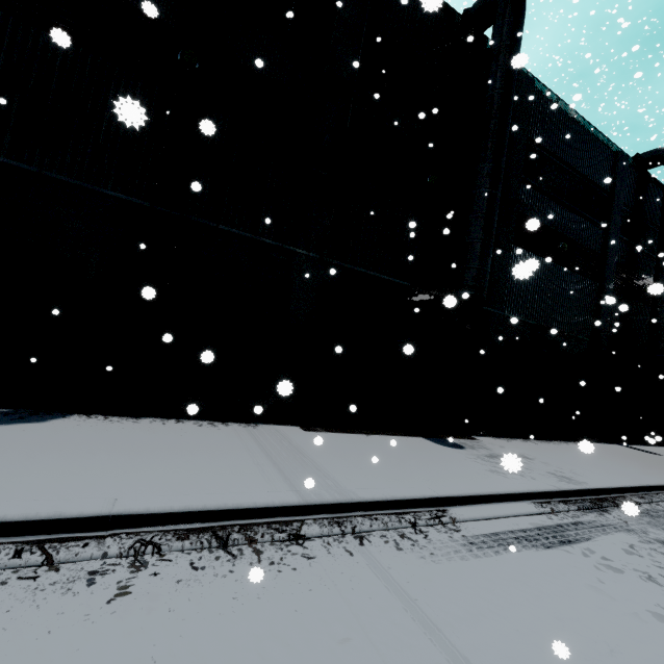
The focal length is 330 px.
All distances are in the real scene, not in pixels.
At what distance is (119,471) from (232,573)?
245cm

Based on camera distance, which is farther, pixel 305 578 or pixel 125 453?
pixel 125 453

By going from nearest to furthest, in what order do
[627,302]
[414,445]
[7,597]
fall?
[7,597] → [414,445] → [627,302]

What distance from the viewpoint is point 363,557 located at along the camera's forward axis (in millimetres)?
4176

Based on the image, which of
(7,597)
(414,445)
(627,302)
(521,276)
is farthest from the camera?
(627,302)

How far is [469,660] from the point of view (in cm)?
293

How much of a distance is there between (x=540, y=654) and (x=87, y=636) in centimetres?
393

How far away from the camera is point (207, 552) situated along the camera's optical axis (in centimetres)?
376

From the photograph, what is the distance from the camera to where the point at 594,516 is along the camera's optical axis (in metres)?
6.99

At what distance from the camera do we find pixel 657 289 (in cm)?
428

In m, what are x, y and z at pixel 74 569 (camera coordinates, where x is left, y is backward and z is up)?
(2.46, -3.18, -2.28)

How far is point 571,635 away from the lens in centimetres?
342

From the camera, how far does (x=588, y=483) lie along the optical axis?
8457 mm

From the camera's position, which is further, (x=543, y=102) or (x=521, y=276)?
(x=543, y=102)

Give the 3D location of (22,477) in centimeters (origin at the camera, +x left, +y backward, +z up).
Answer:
(390, -419, -183)

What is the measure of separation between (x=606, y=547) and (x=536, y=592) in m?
2.70

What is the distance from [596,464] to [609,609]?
30.2 ft

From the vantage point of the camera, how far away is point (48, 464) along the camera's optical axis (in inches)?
182

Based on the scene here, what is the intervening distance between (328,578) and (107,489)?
295cm

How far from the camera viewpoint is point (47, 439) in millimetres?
5512

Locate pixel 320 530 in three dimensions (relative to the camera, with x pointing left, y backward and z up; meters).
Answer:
(0.16, -4.47, -2.67)

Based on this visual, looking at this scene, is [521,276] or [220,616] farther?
[220,616]

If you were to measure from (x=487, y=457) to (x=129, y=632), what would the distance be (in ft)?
30.4
